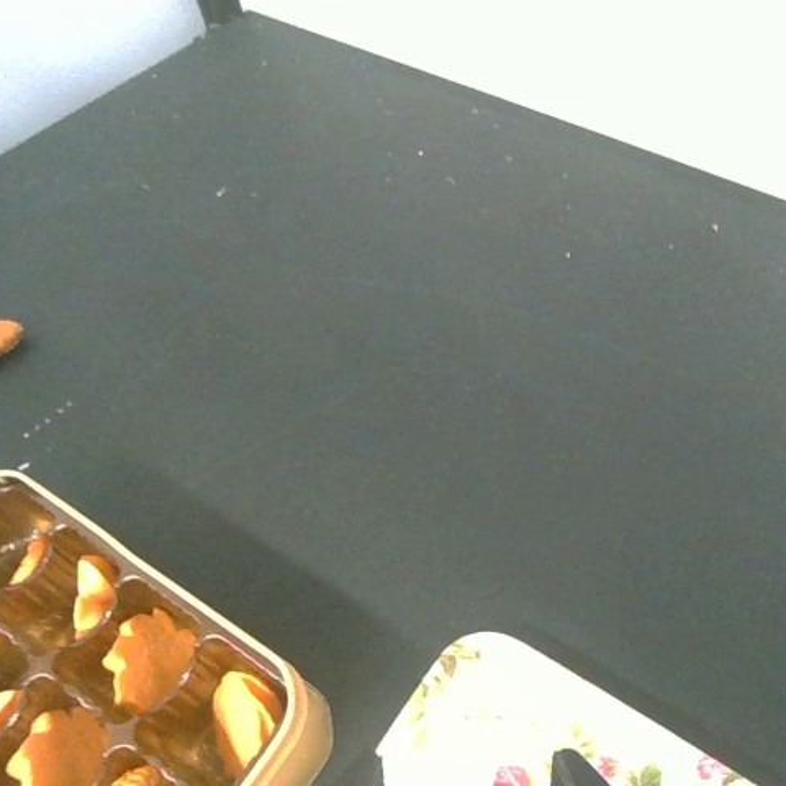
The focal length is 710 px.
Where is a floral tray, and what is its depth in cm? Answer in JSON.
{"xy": [501, 708], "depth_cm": 27.8}
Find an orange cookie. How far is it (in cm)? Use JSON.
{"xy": [149, 655], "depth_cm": 26.8}
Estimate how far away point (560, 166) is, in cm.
48.3
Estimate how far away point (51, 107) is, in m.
0.631
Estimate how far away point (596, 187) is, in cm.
46.7
